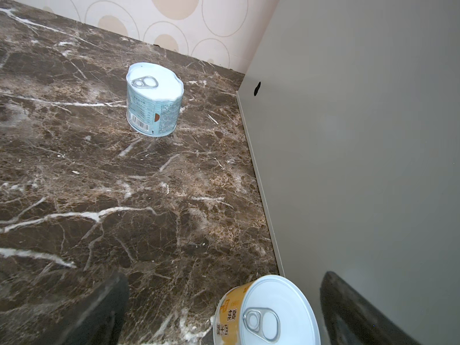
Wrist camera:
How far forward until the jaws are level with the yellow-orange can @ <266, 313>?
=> about 3 cm
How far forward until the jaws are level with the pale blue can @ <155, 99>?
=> about 20 cm
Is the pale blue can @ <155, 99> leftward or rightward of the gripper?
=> left
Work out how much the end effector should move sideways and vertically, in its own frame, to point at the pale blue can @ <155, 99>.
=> 8 cm to the left and 6 cm up
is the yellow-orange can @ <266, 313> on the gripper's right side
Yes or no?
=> yes
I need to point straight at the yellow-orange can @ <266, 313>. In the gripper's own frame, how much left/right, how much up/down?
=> 4 cm to the right and 8 cm down
